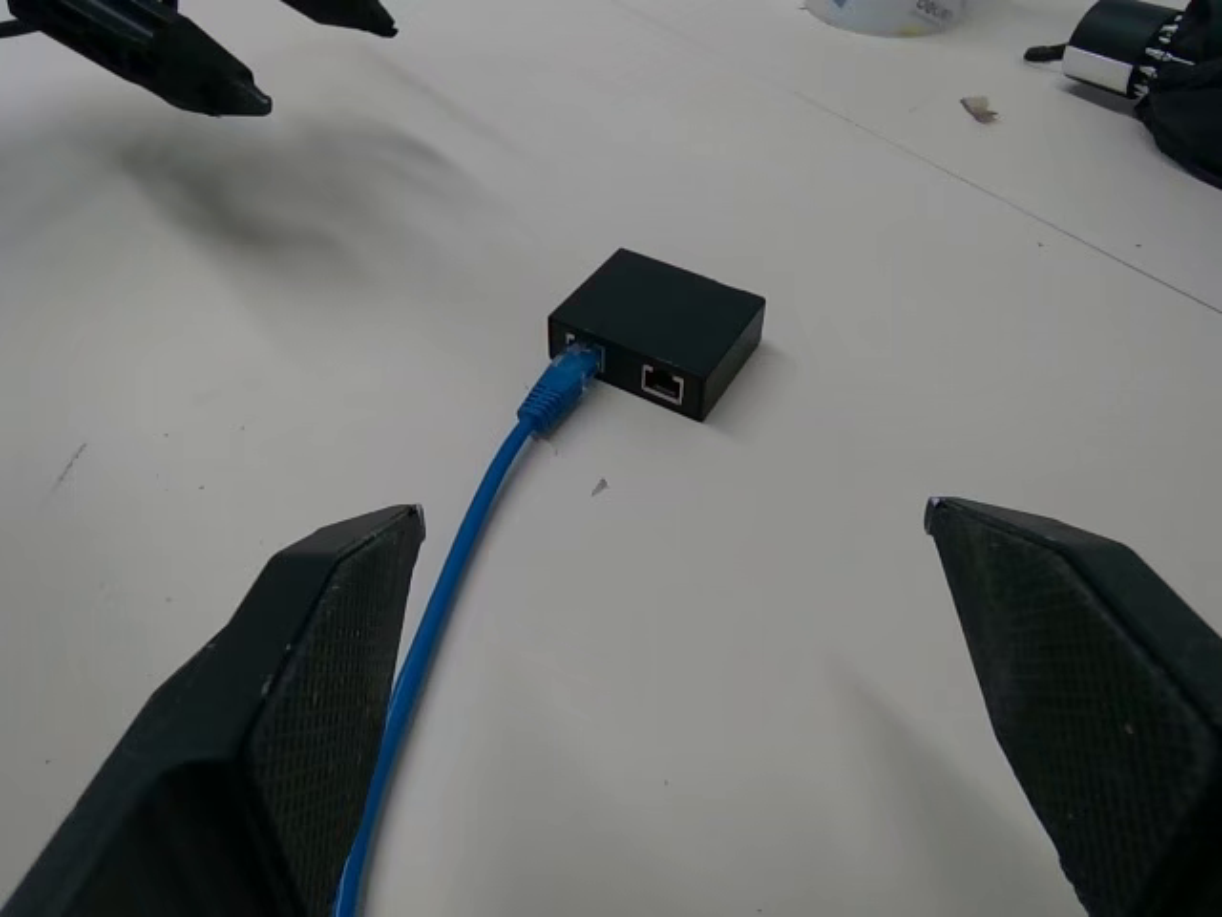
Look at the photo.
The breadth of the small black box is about 5.5 cm.
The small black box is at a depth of 21.6 cm.
